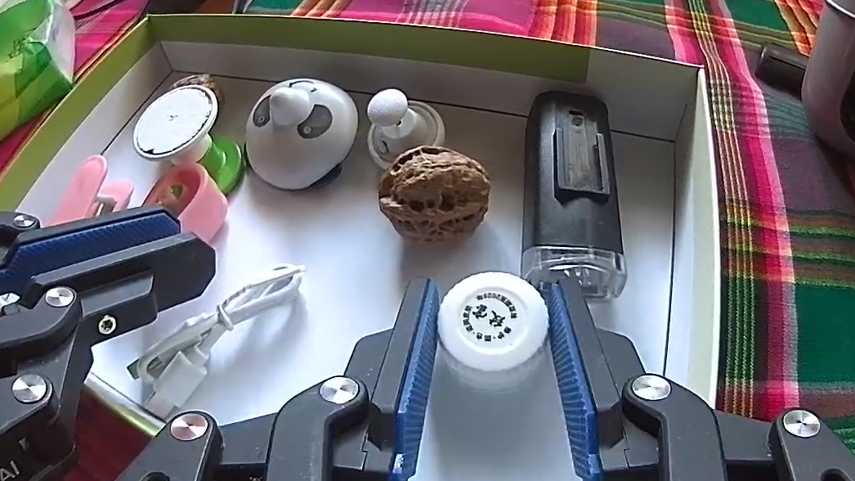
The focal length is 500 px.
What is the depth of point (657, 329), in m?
0.13
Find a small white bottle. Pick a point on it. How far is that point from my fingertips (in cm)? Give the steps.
Where the fingertips would meet: pixel (493, 305), depth: about 12.9 cm
Small white bottle: pixel (493, 323), depth: about 10.8 cm
Forward = object depth - fingertip depth = 10.8 - 12.9 = -2.1 cm
Right of the fingertips: about 0.0 cm
Down from the fingertips: about -0.2 cm
Total distance = sqrt(forward^2 + right^2 + down^2) = sqrt((-2.1)^2 + 0.0^2 + (-0.2)^2) = 2.1 cm
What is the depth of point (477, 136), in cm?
17.8
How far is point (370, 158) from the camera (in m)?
0.17
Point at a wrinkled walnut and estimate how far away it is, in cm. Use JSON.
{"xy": [431, 192], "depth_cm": 13.4}
